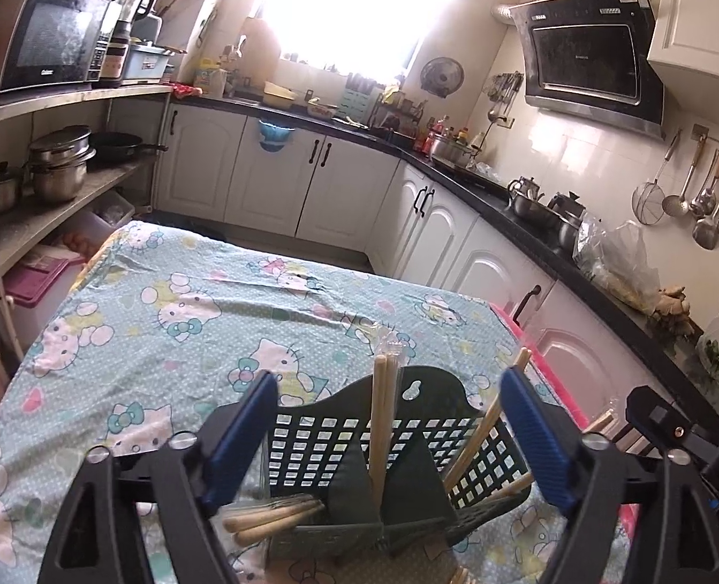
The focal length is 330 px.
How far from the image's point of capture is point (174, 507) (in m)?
0.051

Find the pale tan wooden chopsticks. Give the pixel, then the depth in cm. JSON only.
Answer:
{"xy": [380, 422], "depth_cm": 15.3}

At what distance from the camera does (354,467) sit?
190mm

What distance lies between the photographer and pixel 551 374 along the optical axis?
1.745ft

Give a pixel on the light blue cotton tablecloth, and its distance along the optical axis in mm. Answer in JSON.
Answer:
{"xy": [182, 336], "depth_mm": 346}

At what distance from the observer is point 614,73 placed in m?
0.782

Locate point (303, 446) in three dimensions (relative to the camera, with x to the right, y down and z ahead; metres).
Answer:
(-0.041, 0.111, 0.217)

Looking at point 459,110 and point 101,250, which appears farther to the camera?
point 459,110

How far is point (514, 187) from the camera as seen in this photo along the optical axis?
3.667 feet

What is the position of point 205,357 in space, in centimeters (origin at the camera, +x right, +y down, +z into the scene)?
(-17.2, 7.2, 33.5)

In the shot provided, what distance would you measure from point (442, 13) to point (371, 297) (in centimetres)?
226.7

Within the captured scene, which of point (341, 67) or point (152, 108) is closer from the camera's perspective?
point (152, 108)

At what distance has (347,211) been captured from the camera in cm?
176.3

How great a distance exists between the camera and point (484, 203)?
2.968 ft

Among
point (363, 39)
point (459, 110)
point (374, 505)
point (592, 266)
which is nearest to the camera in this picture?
point (374, 505)

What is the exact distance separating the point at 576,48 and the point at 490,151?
36.59 inches

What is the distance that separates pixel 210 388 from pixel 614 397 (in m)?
0.653

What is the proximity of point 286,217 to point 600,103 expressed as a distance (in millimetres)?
1644

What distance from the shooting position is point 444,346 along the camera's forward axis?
508mm
